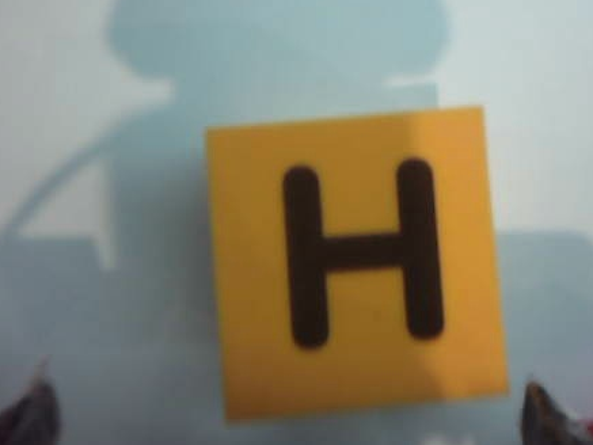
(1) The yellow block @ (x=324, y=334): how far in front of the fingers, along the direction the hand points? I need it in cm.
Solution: 1.2 centimeters
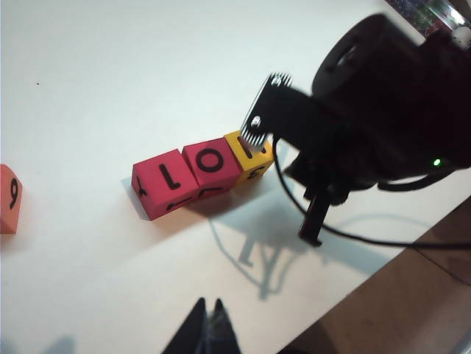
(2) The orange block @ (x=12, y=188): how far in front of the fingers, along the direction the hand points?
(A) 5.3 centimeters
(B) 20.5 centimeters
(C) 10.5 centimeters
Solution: (B)
